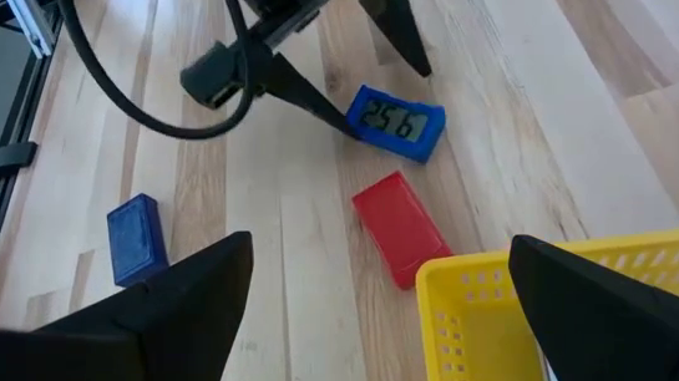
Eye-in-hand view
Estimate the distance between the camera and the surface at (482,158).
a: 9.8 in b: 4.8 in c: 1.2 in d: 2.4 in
a
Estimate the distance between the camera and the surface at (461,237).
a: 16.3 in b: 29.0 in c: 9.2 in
c
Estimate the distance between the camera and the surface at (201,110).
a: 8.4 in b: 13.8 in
b
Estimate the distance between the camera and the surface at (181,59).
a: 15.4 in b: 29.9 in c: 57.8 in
a
